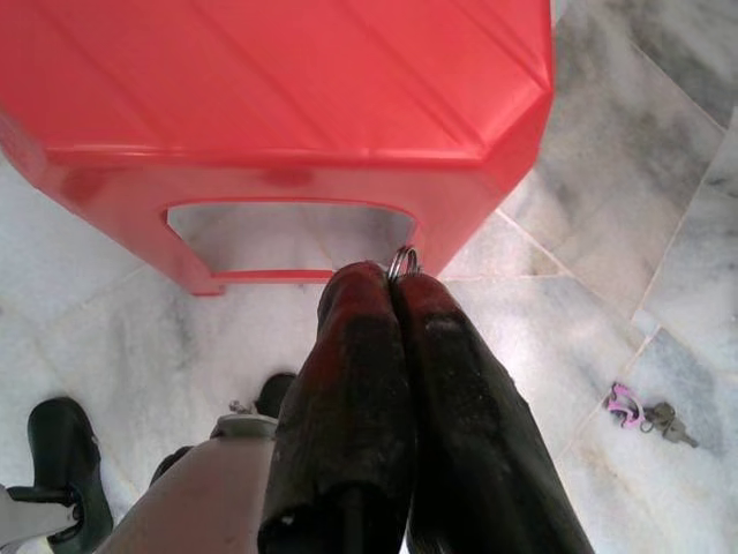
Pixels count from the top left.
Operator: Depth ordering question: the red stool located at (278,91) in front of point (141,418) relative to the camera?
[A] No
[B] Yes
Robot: [B] Yes
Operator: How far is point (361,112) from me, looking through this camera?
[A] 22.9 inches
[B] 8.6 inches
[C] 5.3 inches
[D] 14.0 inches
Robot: [B] 8.6 inches
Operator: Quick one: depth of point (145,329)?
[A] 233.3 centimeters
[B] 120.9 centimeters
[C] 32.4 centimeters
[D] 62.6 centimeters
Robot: [D] 62.6 centimeters
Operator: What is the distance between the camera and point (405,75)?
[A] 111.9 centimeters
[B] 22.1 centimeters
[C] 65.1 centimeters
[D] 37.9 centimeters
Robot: [B] 22.1 centimeters
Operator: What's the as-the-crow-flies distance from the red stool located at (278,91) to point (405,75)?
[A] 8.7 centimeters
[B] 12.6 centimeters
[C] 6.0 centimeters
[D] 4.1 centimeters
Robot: [C] 6.0 centimeters
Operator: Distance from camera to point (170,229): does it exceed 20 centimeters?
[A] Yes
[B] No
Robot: [A] Yes
